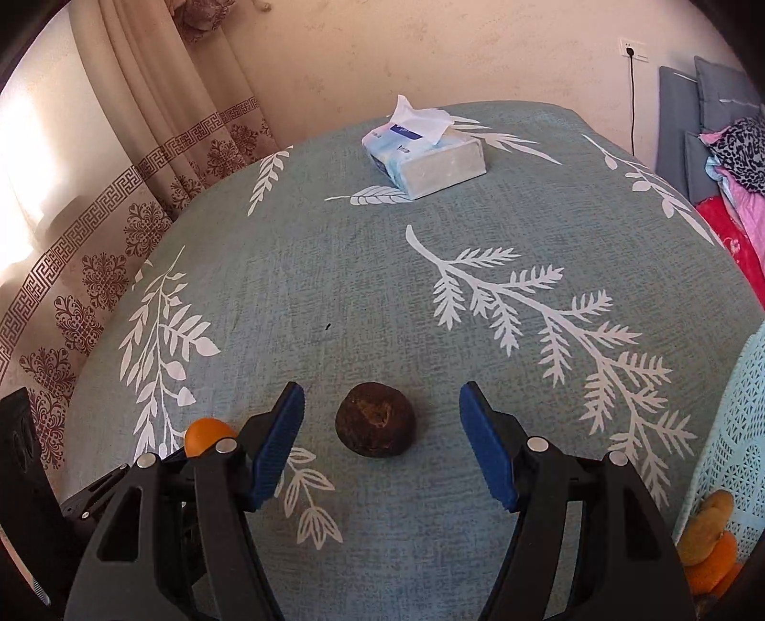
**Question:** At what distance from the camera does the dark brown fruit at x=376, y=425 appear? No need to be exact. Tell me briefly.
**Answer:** The dark brown fruit at x=376, y=425 is at a depth of 13 centimetres.

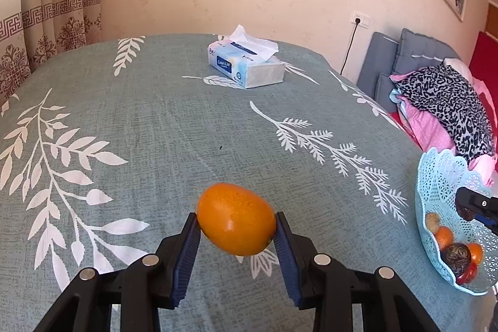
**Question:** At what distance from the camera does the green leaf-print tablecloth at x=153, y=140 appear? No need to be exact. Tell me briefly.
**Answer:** The green leaf-print tablecloth at x=153, y=140 is at a depth of 24 centimetres.

